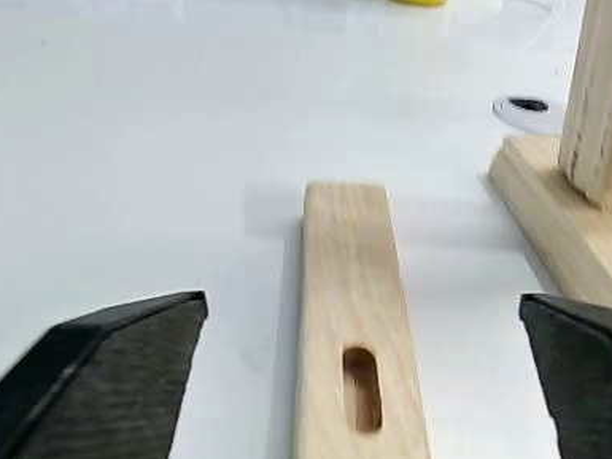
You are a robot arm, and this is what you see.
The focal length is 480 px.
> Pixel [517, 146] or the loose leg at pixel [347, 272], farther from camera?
Pixel [517, 146].
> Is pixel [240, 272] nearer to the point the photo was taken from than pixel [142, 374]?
No.
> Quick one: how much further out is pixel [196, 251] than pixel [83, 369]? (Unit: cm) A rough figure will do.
13 cm.
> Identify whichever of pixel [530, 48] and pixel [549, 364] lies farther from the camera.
Pixel [530, 48].
